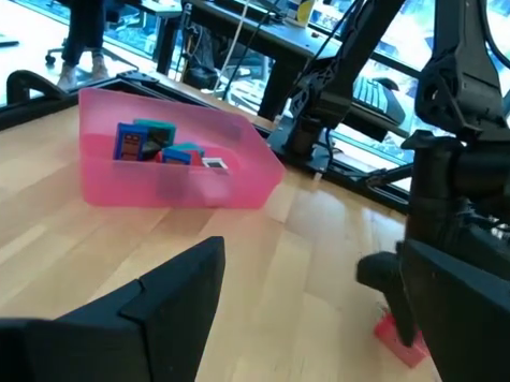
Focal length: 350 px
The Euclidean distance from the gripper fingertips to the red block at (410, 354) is 322 mm.
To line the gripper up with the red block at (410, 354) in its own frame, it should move 128 mm right and 229 mm down.
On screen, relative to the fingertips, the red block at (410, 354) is lower.
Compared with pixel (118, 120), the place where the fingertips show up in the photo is lower.
